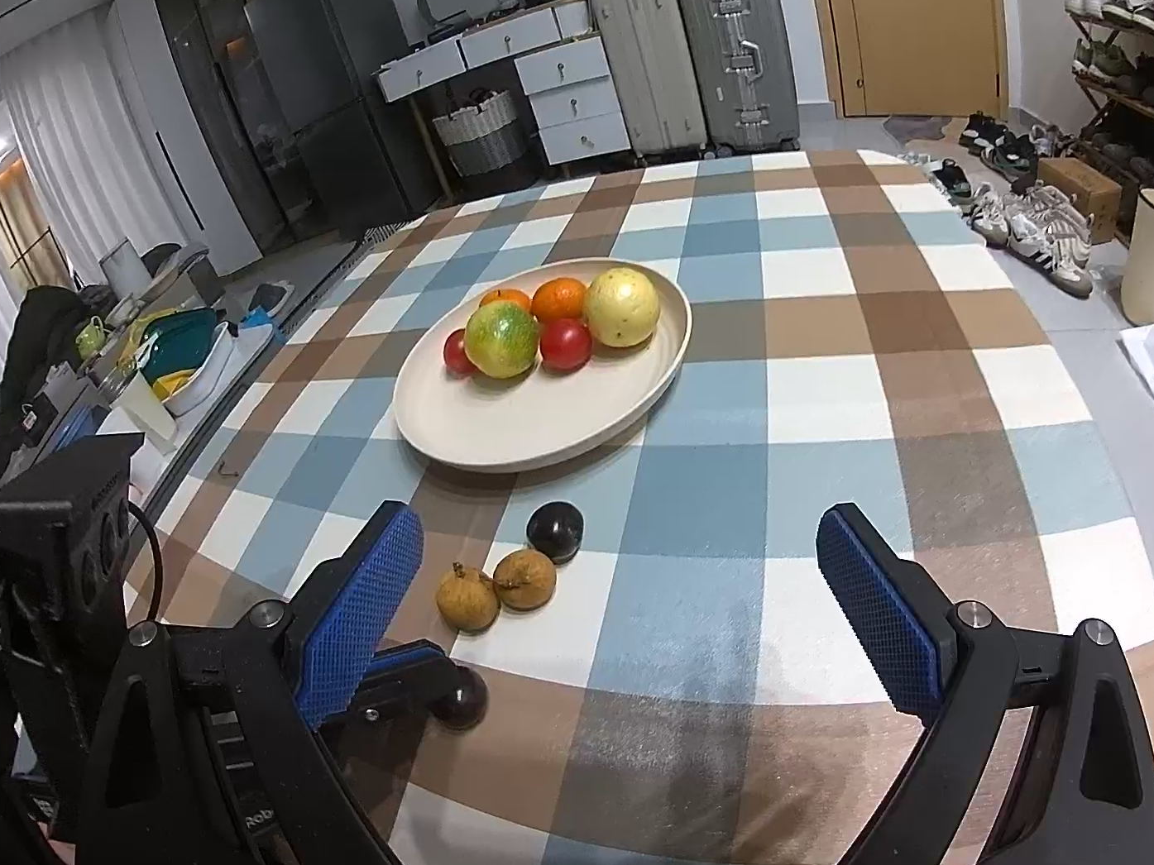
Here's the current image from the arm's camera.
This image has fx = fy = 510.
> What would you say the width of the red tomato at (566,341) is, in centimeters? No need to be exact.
3
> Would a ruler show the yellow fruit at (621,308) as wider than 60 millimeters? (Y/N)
N
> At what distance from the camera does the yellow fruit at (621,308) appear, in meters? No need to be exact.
0.31
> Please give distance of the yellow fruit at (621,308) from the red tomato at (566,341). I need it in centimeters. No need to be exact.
4
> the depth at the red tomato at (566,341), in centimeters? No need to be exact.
33
